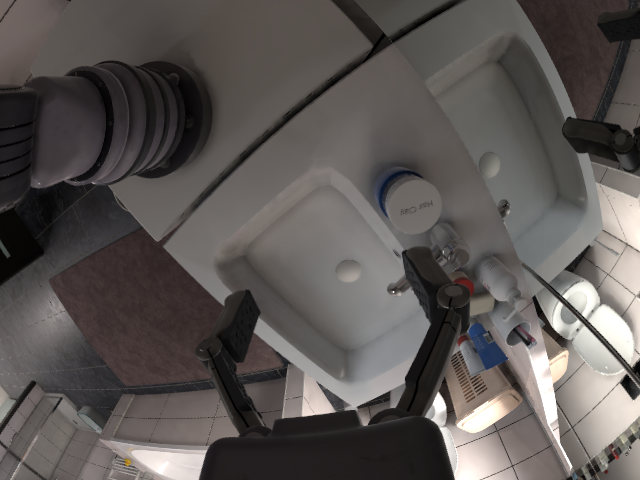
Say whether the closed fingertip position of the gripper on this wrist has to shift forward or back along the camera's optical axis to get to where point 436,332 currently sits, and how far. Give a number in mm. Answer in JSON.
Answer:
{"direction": "back", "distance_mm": 51}

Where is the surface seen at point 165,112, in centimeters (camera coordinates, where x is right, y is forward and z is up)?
(-20.2, 30.9, 16.7)

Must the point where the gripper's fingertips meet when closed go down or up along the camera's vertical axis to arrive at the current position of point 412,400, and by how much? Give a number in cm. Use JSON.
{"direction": "down", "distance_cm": 1.8}

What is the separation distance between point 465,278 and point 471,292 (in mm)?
37

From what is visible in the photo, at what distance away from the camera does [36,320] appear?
178.6 cm

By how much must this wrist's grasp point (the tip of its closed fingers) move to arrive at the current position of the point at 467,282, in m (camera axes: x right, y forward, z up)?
(0.283, 0.371, -0.059)

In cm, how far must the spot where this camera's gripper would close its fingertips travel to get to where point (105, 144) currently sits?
28.7

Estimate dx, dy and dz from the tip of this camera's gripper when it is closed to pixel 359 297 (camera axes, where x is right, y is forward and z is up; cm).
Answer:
(9.3, 55.3, -11.6)

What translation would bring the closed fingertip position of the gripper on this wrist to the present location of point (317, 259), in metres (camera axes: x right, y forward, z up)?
(-0.009, 0.512, -0.020)

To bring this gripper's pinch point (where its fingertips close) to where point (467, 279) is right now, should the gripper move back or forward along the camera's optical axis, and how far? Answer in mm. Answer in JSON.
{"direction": "forward", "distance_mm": 371}

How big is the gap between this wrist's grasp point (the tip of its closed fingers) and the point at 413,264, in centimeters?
4.0

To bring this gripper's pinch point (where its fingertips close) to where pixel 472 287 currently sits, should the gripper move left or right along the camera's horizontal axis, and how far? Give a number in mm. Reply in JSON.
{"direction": "right", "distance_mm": 298}

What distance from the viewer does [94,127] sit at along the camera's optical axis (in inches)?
8.18

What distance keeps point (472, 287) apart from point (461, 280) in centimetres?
3.5

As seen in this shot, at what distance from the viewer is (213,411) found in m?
1.710

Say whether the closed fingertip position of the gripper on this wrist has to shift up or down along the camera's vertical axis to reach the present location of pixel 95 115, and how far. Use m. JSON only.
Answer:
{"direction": "up", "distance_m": 0.149}

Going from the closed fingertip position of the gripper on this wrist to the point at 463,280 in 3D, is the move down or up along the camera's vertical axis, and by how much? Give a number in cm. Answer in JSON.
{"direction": "down", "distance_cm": 5.4}

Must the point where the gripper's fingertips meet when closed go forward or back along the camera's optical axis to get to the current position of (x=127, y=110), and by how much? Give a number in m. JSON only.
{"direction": "forward", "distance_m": 0.114}

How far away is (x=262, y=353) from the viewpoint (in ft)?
5.720
